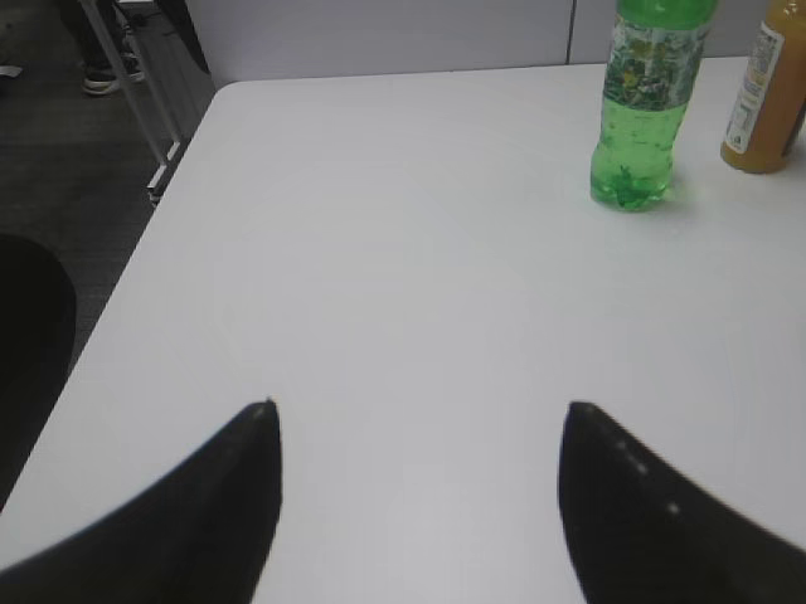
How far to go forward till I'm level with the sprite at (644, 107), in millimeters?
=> 315 millimeters more.
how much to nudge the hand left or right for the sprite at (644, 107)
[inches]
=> For the sprite at (644, 107): 6 inches to the right.
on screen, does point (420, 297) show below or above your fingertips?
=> Point (420, 297) appears above the fingertips in the picture.
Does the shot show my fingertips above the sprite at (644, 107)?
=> No.
